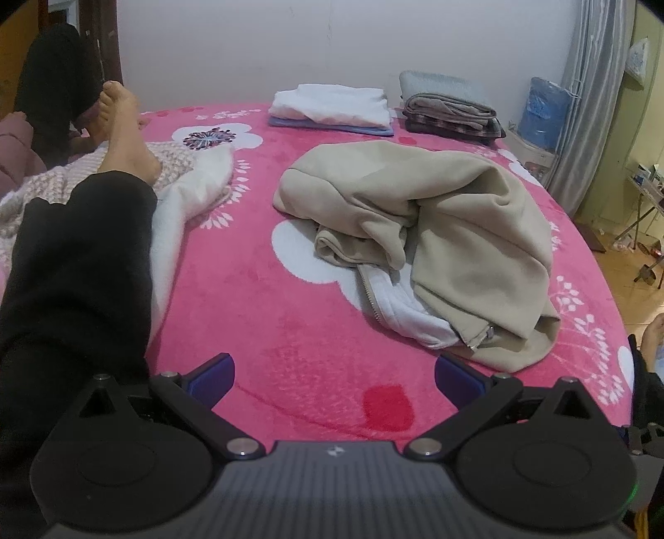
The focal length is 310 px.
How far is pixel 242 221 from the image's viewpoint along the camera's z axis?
0.420 m

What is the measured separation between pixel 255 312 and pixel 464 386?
25.3cm

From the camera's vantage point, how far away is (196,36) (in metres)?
1.108

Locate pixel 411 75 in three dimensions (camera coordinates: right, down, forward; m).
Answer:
(0.228, -0.610, 0.738)

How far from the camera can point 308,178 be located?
1.229 ft

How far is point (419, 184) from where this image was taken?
0.971 feet

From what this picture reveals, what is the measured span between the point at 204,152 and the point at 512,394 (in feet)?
1.862

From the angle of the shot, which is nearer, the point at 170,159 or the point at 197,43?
the point at 170,159

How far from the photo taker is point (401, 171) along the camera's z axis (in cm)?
30.2

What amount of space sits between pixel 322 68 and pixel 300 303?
147.7cm

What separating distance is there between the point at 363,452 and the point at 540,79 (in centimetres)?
194.6

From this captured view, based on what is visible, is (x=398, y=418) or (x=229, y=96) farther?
(x=229, y=96)

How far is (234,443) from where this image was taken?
62mm

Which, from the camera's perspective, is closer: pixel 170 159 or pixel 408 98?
pixel 170 159

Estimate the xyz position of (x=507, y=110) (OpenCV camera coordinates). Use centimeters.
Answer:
(101.3, -101.5, 139.4)

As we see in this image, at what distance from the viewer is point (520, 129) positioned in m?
1.380

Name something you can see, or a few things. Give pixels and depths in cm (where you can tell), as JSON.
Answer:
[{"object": "pink blanket", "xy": [248, 299], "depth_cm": 33.4}, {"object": "beige jacket", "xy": [436, 231], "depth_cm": 32.4}, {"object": "grey curtain", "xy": [589, 103]}, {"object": "knitted white cloth", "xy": [186, 191], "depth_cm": 38.3}]

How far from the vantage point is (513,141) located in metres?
1.436
